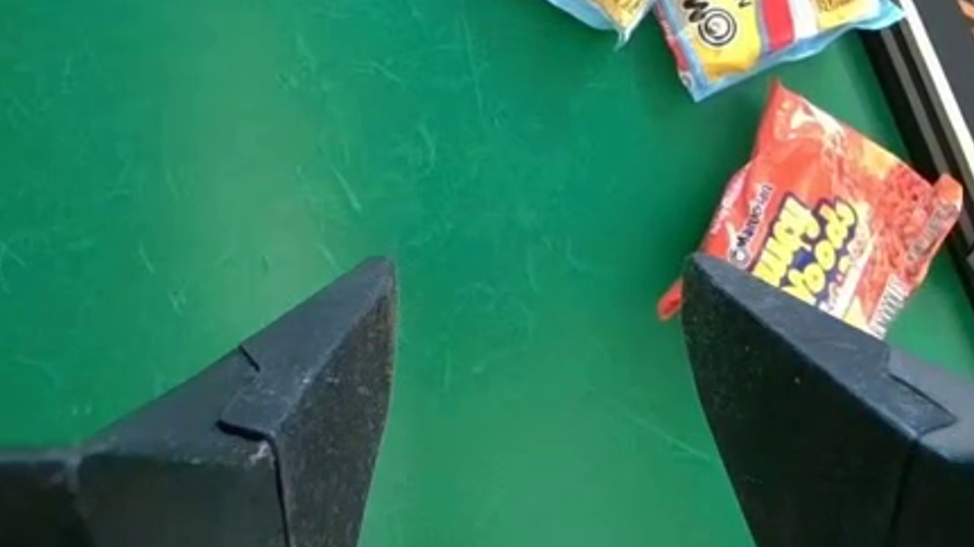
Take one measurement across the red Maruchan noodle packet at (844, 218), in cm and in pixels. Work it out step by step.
Actual size ≈ 11.1 cm
Opposite edges: (744, 169), (929, 260)
Size in pixels = √((929 − 744)² + (260 − 169)²) = 206 px
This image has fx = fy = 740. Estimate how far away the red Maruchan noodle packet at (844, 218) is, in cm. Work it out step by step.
Distance = focal length × actual size ÷ size in pixels = 740 × 11.1 ÷ 206 = 39.9 cm
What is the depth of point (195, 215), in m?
0.382
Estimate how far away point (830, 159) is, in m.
0.378
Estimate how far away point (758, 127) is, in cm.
39.0
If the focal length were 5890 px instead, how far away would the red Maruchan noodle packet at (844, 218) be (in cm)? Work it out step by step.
Distance = focal length × actual size ÷ size in pixels = 5890 × 11.1 ÷ 206 = 317.4 cm
